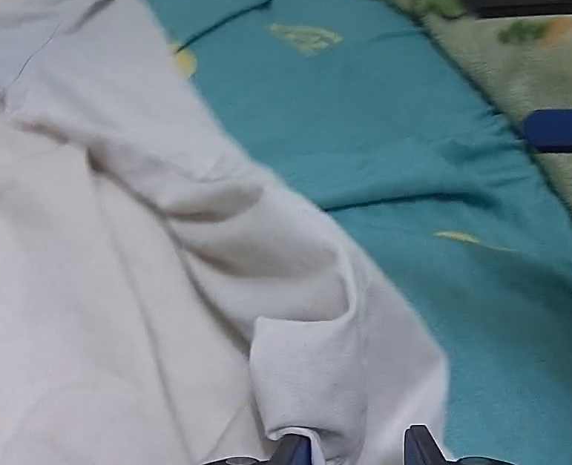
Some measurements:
**Question:** Depth reading at point (5, 285)? In meters, please. Tell me briefly.
**Answer:** Maybe 0.211 meters.

**Question:** Depth reading at point (548, 274)? In meters, please. Tell me briefly.
**Answer:** Maybe 0.320 meters.

**Question:** Depth reading at point (304, 173)? In meters, please. Tell me briefly.
**Answer:** Maybe 0.311 meters.

**Question:** Depth reading at point (491, 271)? In meters, please. Tell me briefly.
**Answer:** Maybe 0.309 meters.

**Question:** Depth reading at point (324, 396)? In meters, please. Tell me briefly.
**Answer:** Maybe 0.164 meters.

